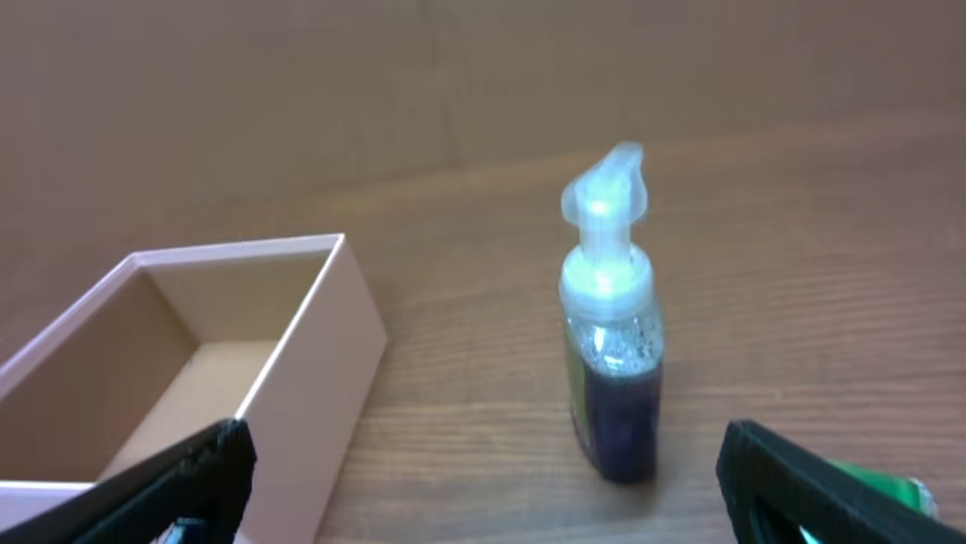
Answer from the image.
(1) lateral delta fingertips to the bottle
Options: right: 56 mm | left: 56 mm
Solution: right: 56 mm
(2) What forward distance along the tool axis separates the fingertips from the box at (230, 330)?
Options: 97 mm | 292 mm | 168 mm
Solution: 292 mm
(3) Is the box leftward or rightward of the gripper?
Options: right | left
Solution: left
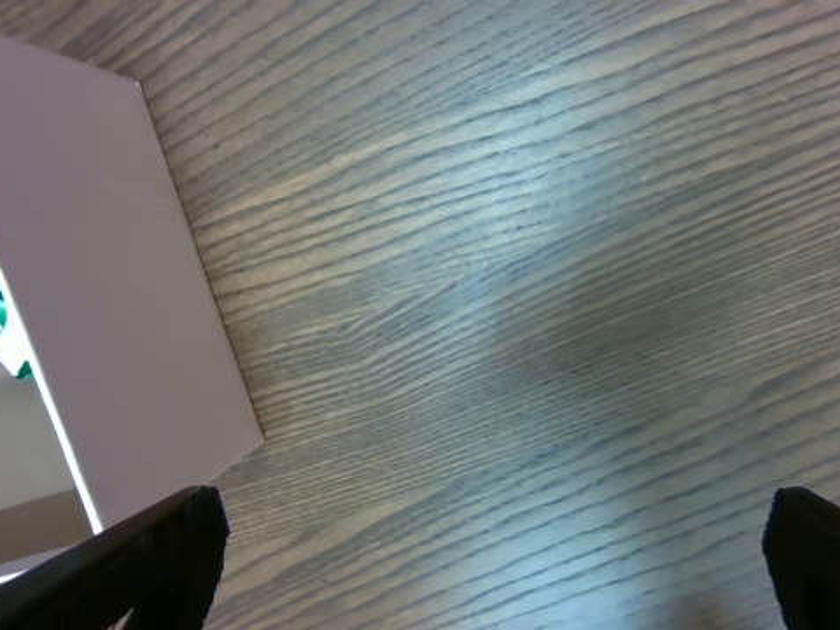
(4) lateral delta fingertips to the box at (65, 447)
Options: left: 136 mm | right: 136 mm
Solution: left: 136 mm
(5) What forward distance along the tool axis separates the fingertips from the box?
Options: 48 mm | 74 mm | 31 mm | 20 mm
Solution: 74 mm
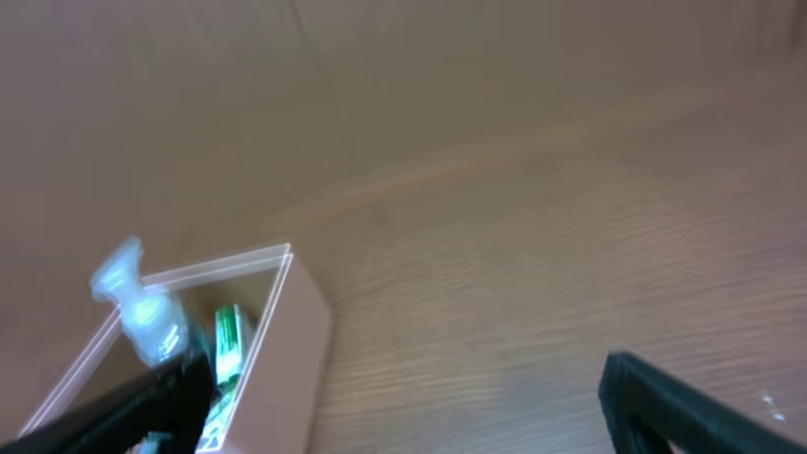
(6) lateral delta fingertips to the bottle
Options: left: 211 mm | right: 211 mm
Solution: left: 211 mm
(7) What forward distance along the tool axis separates the fingertips from the bottle?
Options: 208 mm | 709 mm | 313 mm | 471 mm
Solution: 208 mm
